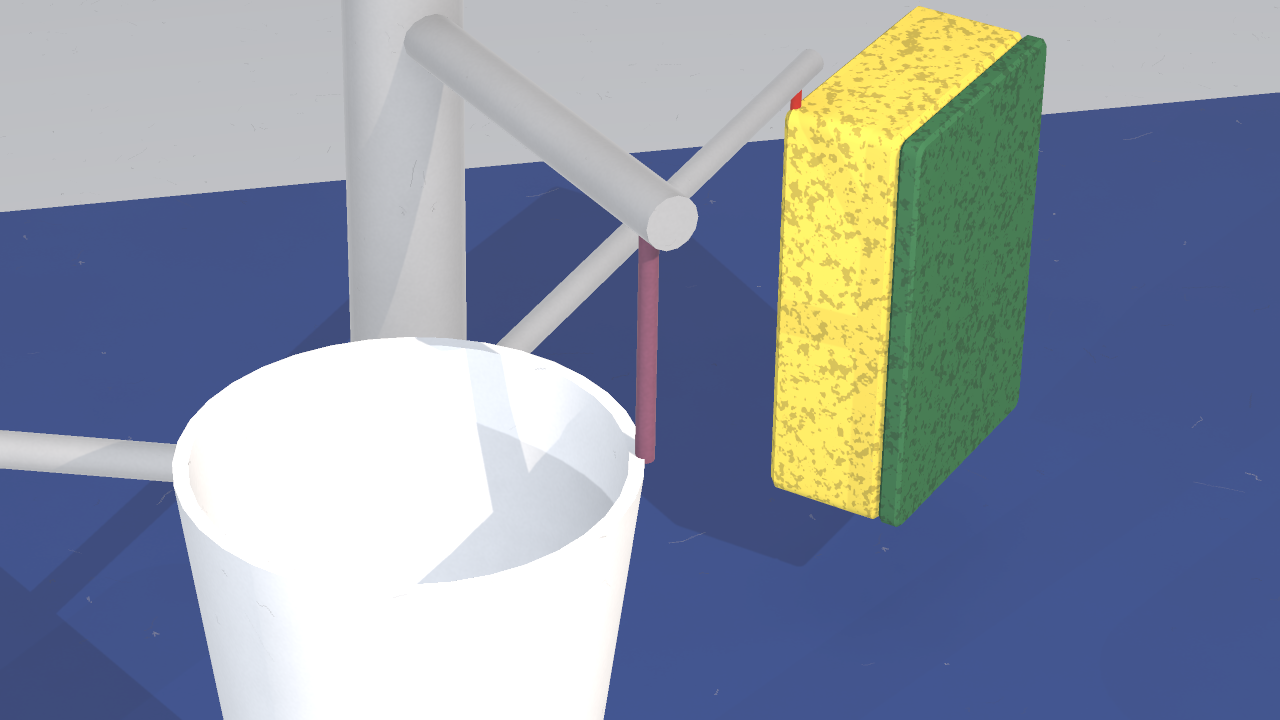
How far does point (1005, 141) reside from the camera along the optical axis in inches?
38.43

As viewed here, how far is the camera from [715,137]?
0.911m

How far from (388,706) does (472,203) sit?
53.2 centimetres

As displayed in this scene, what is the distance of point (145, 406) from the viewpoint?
1103mm

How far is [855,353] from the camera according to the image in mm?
967

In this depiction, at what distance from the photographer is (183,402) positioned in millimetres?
1105

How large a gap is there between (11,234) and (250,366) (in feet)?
0.370

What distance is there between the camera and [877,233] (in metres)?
0.946

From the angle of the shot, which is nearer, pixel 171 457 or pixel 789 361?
pixel 171 457

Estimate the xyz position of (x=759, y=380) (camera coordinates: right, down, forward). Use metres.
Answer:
(0.035, 0.006, 1.121)

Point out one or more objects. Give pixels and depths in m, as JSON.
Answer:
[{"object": "sponge", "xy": [905, 262], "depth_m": 0.945}]

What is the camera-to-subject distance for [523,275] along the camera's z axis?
1.171m

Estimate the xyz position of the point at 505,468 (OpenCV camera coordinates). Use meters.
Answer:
(-0.027, 0.022, 0.753)

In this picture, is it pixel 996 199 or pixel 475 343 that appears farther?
pixel 996 199

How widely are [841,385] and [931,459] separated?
0.122ft

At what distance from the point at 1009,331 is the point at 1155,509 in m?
0.082

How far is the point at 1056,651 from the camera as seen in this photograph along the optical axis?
1.006 m

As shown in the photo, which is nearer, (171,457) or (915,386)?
(171,457)
